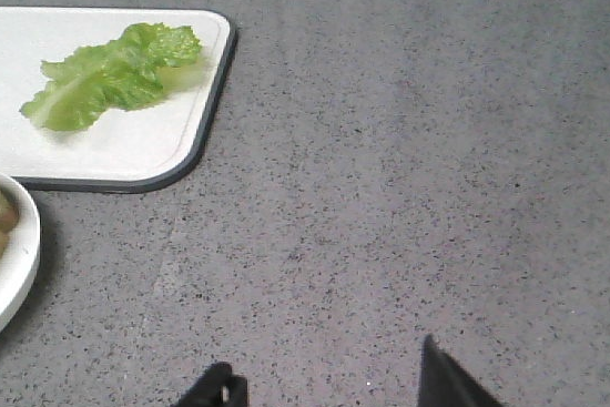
> answer left or right: which way must the lettuce move to be horizontally centred in the image?
right
> Would the plate at 1,299 need to be nudged right or left to be horizontally centred in the image?
right
> In the image, which vertical direction moves the gripper away from the lettuce?
down
> When the lettuce is moved to the plate at 1,299, is the motion up or down in the image?
down
> Is 20 cm of forward travel enough to carry the fingertips beyond the point where they line up with the lettuce? Answer yes or no.
no
